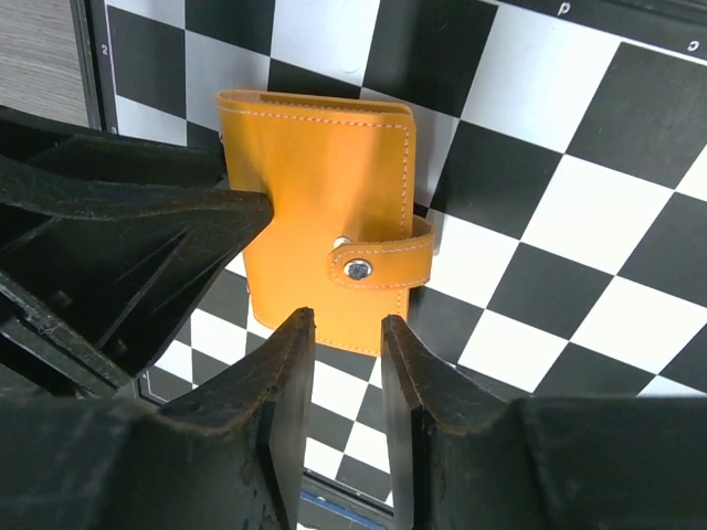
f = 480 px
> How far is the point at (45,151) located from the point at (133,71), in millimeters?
64 millimeters
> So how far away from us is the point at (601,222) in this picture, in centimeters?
16.1 centimeters
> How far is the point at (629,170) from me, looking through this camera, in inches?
5.9 inches
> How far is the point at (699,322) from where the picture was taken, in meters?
0.168 meters
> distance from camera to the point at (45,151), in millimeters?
148 millimeters
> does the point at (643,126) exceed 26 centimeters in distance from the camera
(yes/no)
no
